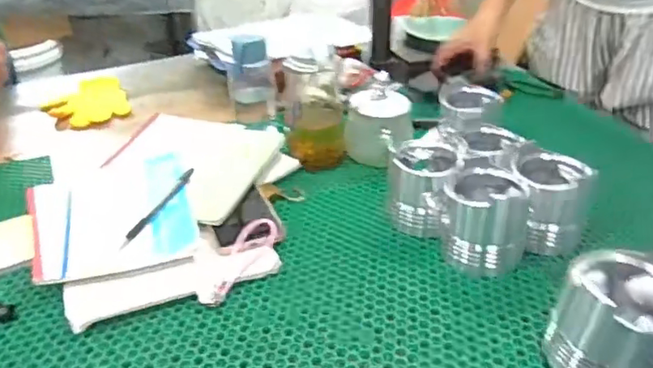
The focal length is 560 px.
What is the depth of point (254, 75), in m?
0.81
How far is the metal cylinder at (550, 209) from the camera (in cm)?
62.3
